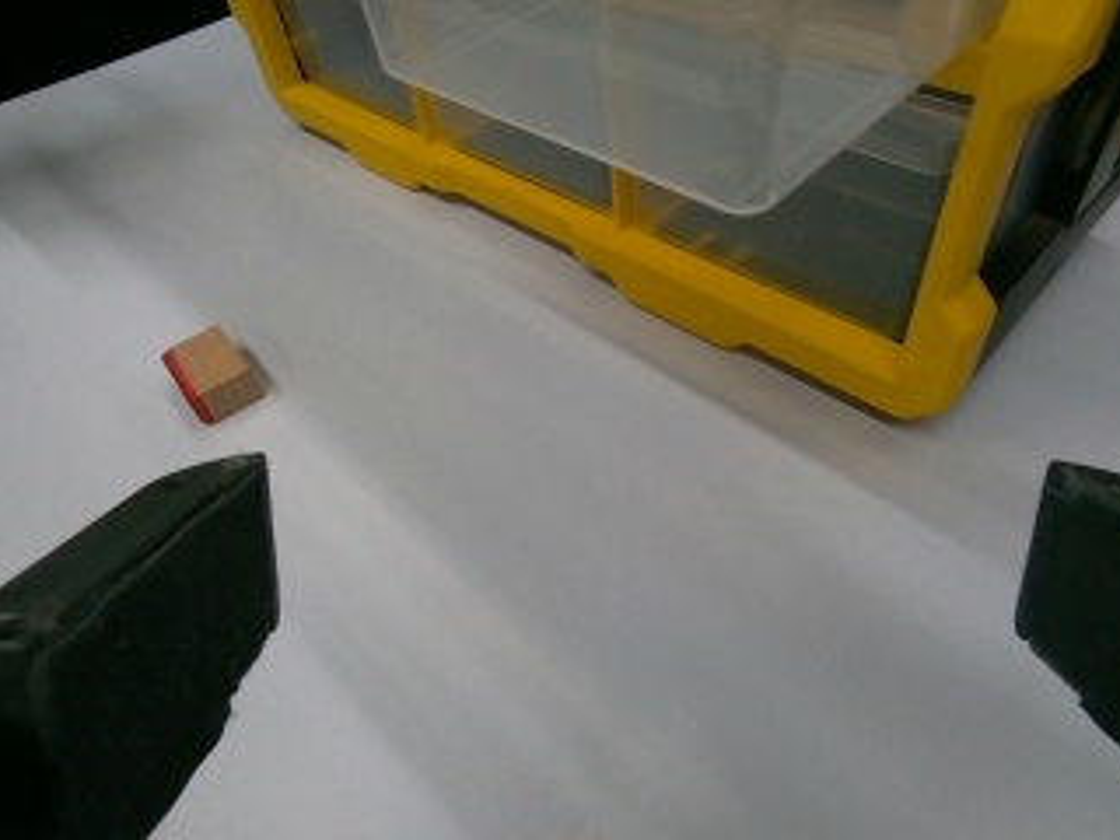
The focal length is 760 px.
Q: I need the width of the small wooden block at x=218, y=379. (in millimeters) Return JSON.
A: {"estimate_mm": 25}
